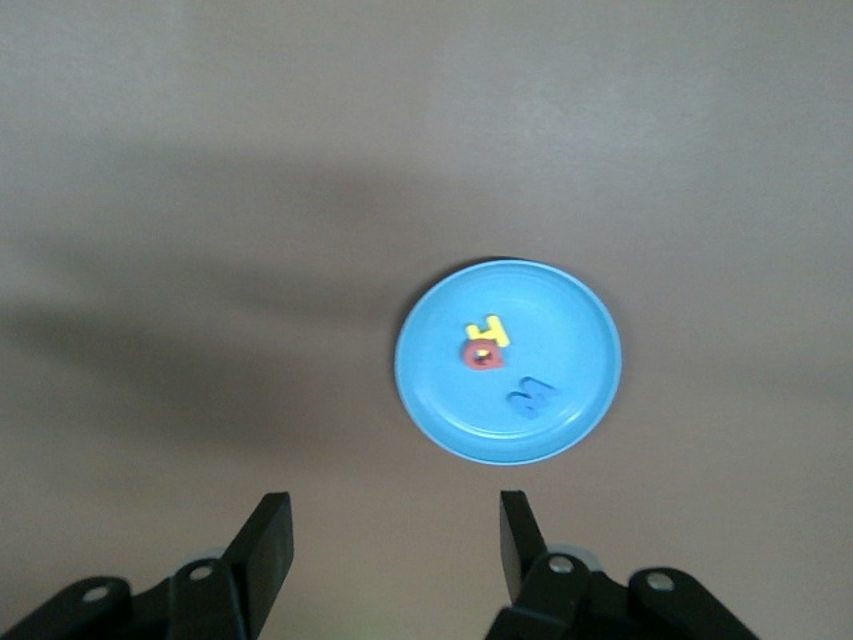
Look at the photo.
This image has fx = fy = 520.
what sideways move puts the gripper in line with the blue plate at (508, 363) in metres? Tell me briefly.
0.087 m right.
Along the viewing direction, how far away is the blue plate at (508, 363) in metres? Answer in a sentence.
That's 0.479 m.
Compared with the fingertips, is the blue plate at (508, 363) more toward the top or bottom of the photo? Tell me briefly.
The blue plate at (508, 363) is closer to the top edge than the fingertips.
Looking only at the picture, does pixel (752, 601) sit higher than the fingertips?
No.
